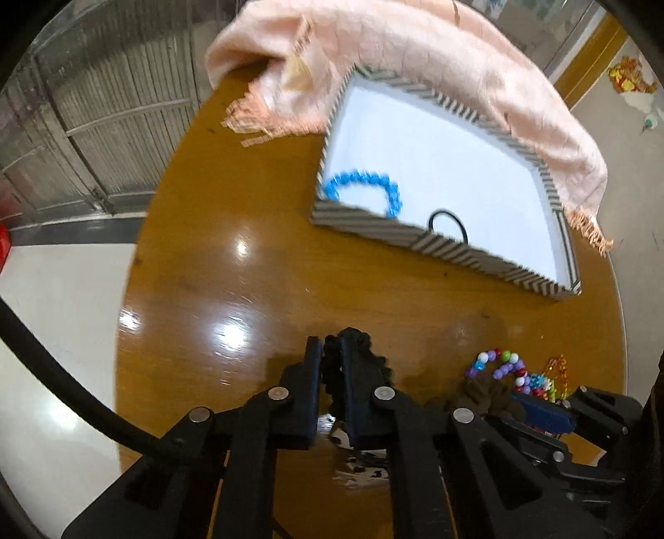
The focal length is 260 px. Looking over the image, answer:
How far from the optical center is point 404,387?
16.5cm

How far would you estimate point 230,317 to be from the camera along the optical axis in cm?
15.8

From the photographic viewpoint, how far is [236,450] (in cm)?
5.3

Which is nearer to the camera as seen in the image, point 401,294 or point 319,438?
point 319,438

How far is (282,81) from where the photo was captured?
7.60 inches

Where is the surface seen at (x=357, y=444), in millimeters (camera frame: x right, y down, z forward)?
(7, 50, 65)

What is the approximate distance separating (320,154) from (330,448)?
242mm

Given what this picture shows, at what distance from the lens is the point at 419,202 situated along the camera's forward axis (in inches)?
8.53

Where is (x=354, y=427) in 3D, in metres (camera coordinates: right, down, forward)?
(0.006, 0.044, 0.066)

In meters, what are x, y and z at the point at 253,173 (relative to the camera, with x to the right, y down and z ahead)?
(-0.068, -0.090, 0.198)

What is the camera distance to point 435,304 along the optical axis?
19.1cm

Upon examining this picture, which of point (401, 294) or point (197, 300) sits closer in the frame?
point (197, 300)

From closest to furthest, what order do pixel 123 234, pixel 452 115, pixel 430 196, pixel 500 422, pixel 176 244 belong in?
pixel 500 422
pixel 176 244
pixel 430 196
pixel 452 115
pixel 123 234

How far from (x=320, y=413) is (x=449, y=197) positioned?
0.225 m

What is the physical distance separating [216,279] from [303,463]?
13.9 centimetres

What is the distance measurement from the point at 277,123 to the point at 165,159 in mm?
791

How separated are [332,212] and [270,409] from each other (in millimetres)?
130

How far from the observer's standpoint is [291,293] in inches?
6.77

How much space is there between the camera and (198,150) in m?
0.196

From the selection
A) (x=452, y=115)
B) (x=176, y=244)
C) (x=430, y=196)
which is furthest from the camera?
(x=452, y=115)

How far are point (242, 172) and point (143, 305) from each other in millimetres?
135

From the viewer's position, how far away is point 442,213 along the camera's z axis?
21.9 cm
